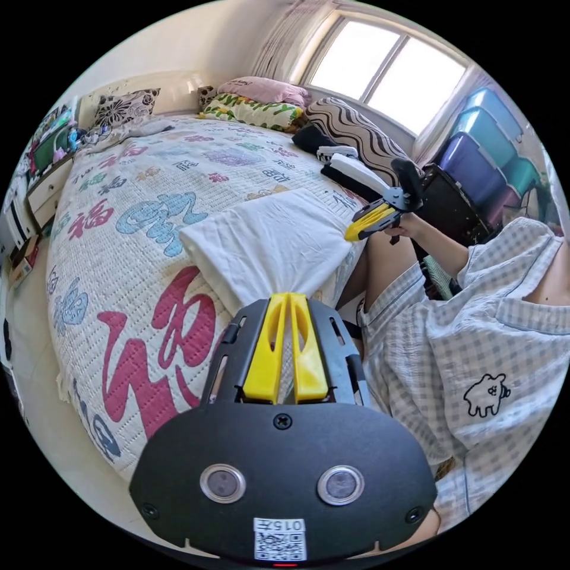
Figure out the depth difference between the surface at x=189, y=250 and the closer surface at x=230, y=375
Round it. Around 11 cm, I think.
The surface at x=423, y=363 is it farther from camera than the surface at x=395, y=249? No
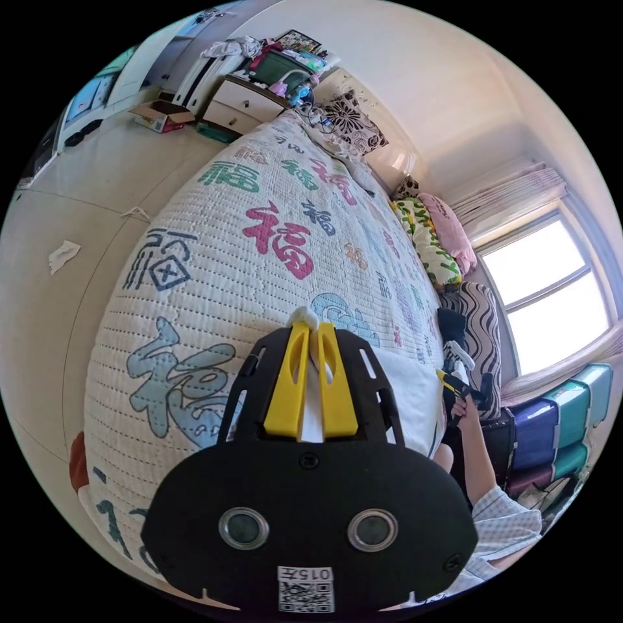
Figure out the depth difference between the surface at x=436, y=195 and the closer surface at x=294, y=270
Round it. Around 140 cm, I think.
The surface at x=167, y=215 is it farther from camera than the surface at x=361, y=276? No
